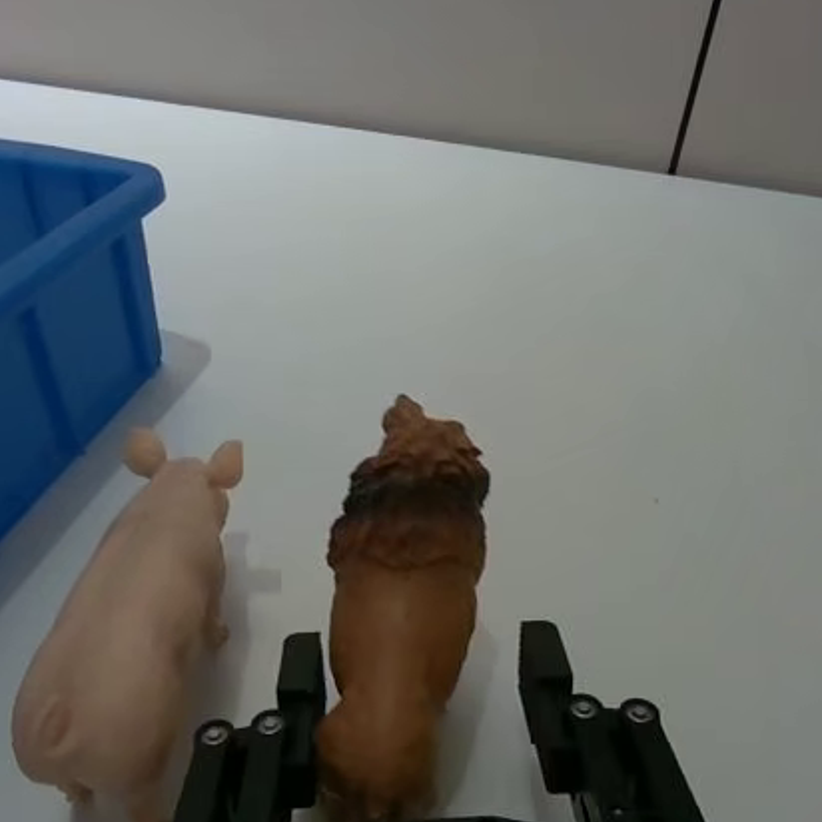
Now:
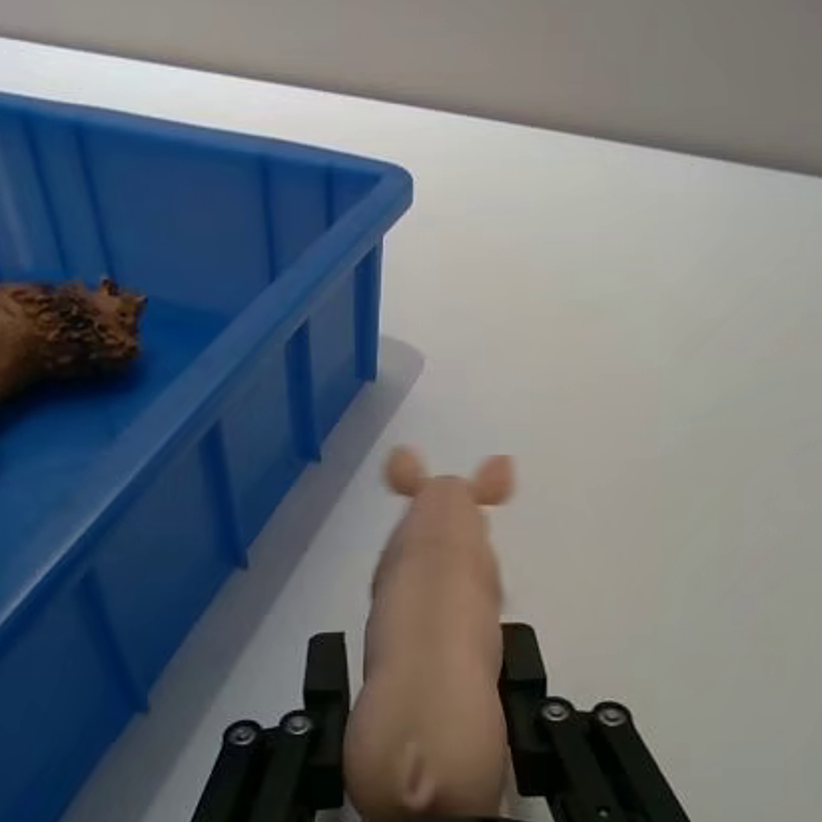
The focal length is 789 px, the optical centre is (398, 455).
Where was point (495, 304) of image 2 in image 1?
[297, 299]
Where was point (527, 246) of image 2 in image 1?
[339, 243]
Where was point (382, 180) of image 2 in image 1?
[131, 178]
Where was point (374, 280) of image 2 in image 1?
[135, 272]
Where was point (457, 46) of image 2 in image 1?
[288, 56]
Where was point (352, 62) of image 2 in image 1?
[189, 75]
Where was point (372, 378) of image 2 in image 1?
[152, 371]
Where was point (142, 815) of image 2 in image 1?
out of view
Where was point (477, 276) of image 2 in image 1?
[284, 274]
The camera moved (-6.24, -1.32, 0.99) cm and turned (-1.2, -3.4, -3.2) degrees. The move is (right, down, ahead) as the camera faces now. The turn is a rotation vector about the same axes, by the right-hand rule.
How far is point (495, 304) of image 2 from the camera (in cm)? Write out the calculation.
In image 1: (297, 299)
Lens distortion: small
Without the rotation = (297, 299) rotated by (1.2, 3.4, 3.2) degrees = (353, 279)
Parallax in x = 353 - 495 = -142 px
Pixels from centre = 353 - 398 = -45 px
Depth = (focal length * move right - pixels from centre * move ahead) / parallax = (789 * (-6.24) - (-45) * 0.99) / (-142) = (-4923.36 - (-44.55)) / (-142) = -4878.81 / (-142) = 34.4 cm
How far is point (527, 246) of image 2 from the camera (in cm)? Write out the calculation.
In image 1: (339, 243)
Lens distortion: small
Without the rotation = (339, 243) rotated by (1.2, 3.4, 3.2) degrees = (398, 224)
Parallax in x = 398 - 527 = -129 px
Pixels from centre = 398 - 398 = 0 px
Depth = (focal length * move right - pixels from centre * move ahead) / parallax = (789 * (-6.24) - 0 * 0.99) / (-129) = (-4923.36 - 0) / (-129) = -4923.36 / (-129) = 38.2 cm
